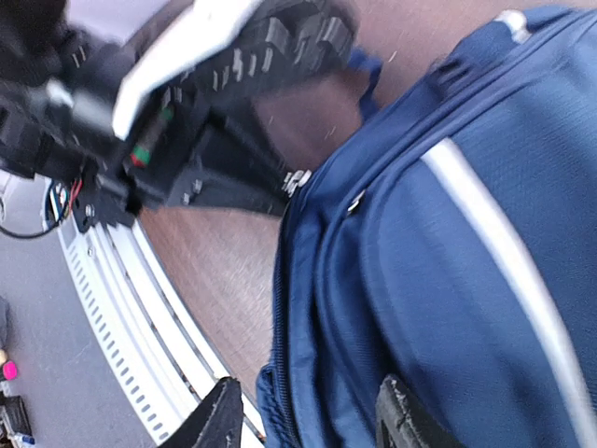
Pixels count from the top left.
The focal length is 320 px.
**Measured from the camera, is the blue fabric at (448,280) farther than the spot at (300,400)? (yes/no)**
no

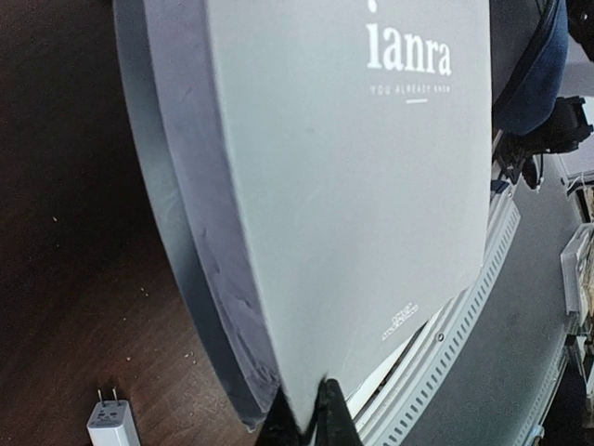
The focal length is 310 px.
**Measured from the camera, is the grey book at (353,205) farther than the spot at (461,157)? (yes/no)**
no

